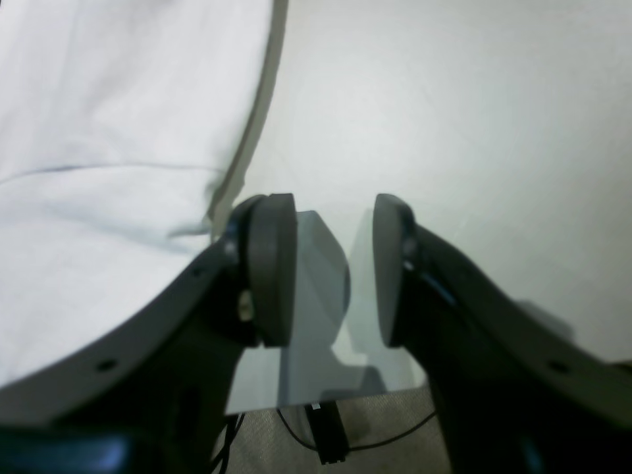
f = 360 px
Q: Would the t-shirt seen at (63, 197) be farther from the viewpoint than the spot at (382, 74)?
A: Yes
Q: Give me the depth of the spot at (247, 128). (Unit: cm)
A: 13.5 cm
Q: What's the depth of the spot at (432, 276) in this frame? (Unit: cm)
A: 7.6 cm
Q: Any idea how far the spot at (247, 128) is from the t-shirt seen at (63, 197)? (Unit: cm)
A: 7.6 cm
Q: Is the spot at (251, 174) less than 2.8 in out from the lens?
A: No
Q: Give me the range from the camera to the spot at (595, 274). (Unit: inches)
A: 4.1 in
